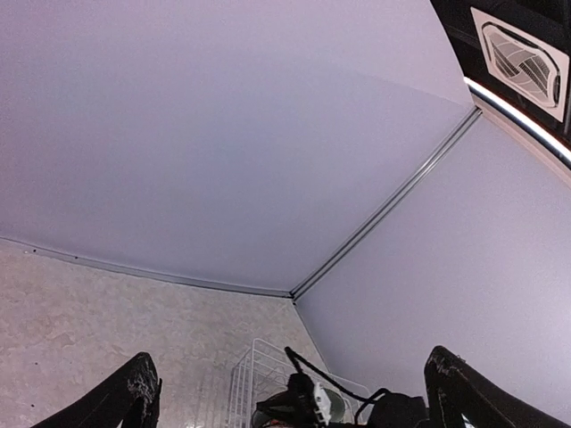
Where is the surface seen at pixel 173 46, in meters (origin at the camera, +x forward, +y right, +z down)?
(0.437, -0.182, -0.271)

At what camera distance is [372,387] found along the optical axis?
88.7cm

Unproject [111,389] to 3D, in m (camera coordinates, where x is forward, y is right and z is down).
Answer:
(0.068, -0.048, 0.048)

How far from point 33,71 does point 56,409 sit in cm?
54.0

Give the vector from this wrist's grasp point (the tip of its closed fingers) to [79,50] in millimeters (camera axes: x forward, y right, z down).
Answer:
(271, -318, -303)

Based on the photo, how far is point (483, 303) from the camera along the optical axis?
746mm

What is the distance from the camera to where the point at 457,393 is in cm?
7.0

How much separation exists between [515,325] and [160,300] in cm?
93.3

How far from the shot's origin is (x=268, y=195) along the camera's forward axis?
768 mm

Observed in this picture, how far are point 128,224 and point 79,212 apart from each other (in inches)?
4.59

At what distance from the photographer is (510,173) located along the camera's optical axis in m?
0.777

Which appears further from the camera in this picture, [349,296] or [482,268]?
[349,296]

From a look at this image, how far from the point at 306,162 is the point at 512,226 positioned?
0.620 meters

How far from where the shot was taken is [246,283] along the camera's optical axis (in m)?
1.001

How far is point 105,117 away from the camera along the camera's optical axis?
463mm

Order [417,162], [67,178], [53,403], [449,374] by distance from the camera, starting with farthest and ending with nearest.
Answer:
[417,162] → [67,178] → [53,403] → [449,374]

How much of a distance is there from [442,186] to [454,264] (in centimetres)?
25.3

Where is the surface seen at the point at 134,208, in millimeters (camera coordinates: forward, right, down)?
(618, -323, -14)

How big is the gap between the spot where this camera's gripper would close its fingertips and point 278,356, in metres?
0.824

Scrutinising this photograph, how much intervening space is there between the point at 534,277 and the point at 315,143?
700mm

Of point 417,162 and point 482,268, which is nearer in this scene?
point 482,268

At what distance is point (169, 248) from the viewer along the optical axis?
0.744m

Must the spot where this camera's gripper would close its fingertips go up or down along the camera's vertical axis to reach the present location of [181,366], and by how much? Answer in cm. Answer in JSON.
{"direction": "down", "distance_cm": 27.5}

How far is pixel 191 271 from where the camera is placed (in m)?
0.842

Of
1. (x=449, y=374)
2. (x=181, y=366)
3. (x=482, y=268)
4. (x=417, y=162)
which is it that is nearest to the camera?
(x=449, y=374)

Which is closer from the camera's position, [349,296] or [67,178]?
[67,178]

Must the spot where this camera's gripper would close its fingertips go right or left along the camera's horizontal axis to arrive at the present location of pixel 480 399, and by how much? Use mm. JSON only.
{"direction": "right", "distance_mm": 47}
